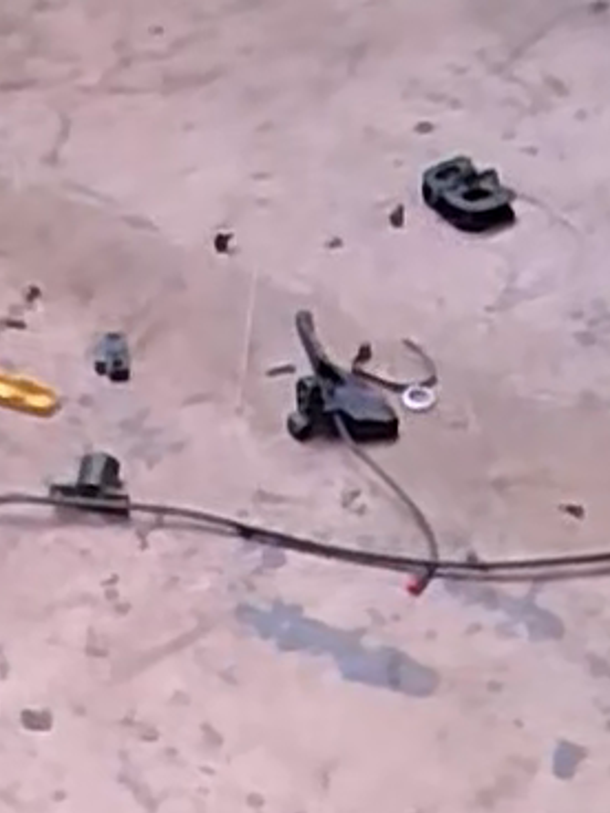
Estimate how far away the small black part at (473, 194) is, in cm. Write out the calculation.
Opposite edges: (421, 194), (515, 194)
Physical size: about 8.5 cm
Apparent size = 515 - 421 = 94 px
Focal length: about 1510 px
Distance from the camera = focal length * physical size / apparent size = 1510 * 8.5 / 94 = 136.5 cm
